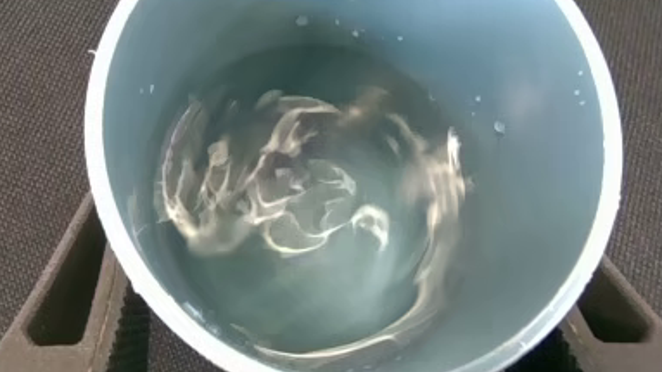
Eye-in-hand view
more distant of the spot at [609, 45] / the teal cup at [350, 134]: the spot at [609, 45]
